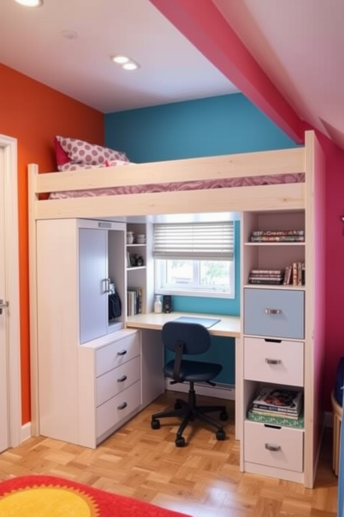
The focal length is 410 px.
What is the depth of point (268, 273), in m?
2.619
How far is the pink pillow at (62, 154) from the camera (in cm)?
316.6
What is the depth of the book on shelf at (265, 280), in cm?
260.4
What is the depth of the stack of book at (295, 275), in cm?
260.9
